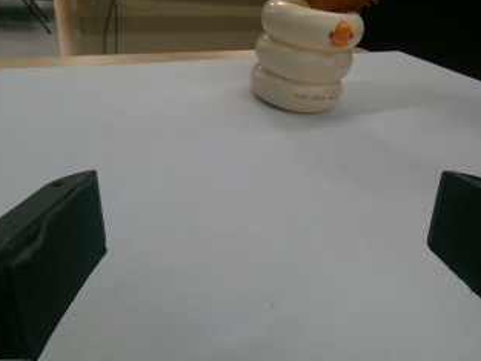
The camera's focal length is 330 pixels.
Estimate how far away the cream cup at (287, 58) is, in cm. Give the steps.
True span ≈ 9.5 cm
Edges: (255, 52), (347, 71)
Apparent span = √((347 − 255)² + (71 − 52)²) = 94 px
Distance = focal length × true span ÷ apparent span = 330 × 9.5 ÷ 94 = 33.4 cm
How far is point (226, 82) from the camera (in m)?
0.403
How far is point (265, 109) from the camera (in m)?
0.353
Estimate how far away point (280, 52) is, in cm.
32.5
